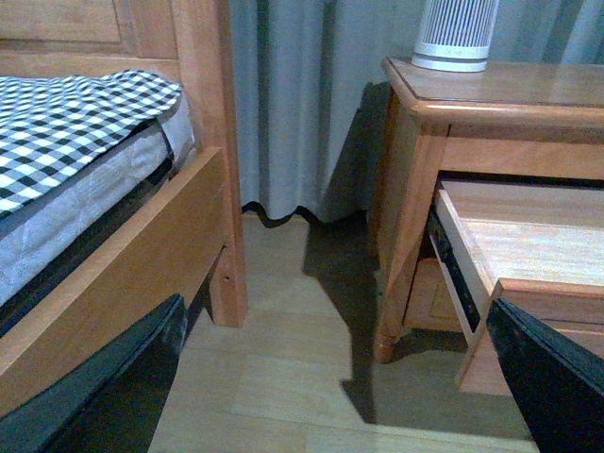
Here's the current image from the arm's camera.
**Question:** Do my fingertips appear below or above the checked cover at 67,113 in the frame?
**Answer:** In the frame, the fingertips are below the checked cover at 67,113.

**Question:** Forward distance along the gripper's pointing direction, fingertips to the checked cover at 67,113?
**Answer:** Along the tool axis, the checked cover at 67,113 sits beyond the tool tip by 284 mm.

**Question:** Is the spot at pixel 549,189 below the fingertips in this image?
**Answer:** No.

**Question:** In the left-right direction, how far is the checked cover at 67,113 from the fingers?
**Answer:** Centering the tool tip on the checked cover at 67,113 calls for a sideways translation of 230 mm left.

